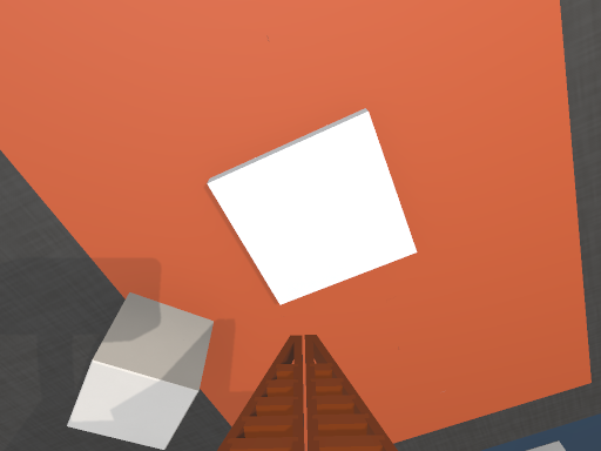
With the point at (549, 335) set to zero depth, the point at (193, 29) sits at -10.0 centimetres.
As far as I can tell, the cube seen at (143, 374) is 19.2 centimetres from the camera.
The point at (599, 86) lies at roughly 19.0 centimetres from the camera.
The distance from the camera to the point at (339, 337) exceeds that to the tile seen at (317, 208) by 5.4 centimetres.
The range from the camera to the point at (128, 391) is 19.5 centimetres.
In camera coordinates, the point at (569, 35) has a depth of 17.8 centimetres.
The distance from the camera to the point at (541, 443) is 182.3 centimetres.
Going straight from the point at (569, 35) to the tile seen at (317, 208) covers 14.4 centimetres.
